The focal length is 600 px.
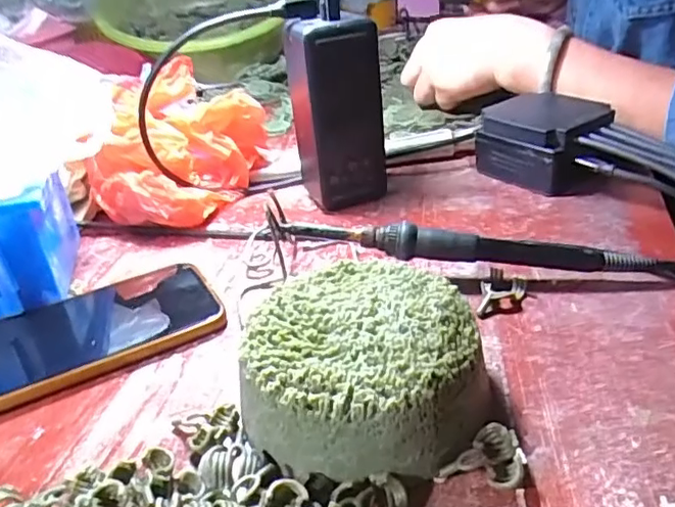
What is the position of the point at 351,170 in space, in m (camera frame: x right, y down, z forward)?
(0.010, -0.061, 0.441)

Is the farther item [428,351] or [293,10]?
[293,10]

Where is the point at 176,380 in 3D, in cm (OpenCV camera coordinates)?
(-8.1, 6.4, 30.4)

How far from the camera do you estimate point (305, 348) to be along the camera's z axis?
250 millimetres

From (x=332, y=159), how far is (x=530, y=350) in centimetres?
19.9

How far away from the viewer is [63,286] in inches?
14.72

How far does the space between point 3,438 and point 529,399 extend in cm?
24.2

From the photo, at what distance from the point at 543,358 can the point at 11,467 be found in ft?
0.814

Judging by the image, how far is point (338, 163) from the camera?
0.432 metres

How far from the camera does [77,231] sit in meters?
0.443

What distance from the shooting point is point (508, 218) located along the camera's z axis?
41.6 centimetres

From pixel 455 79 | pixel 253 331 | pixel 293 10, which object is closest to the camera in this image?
pixel 253 331

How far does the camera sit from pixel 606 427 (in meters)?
0.251

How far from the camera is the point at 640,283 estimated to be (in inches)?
13.19

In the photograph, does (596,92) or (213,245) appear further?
(596,92)

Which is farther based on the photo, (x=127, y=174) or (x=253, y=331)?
(x=127, y=174)

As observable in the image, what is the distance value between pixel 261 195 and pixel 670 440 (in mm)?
338

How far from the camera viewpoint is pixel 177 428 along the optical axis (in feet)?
0.900

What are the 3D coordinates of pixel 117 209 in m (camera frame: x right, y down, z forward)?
(-0.160, -0.032, 0.440)

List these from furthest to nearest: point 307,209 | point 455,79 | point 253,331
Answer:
point 455,79, point 307,209, point 253,331

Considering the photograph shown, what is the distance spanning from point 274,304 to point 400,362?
0.072 metres

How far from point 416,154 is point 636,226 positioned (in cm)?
18.6

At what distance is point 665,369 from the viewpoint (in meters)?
0.276
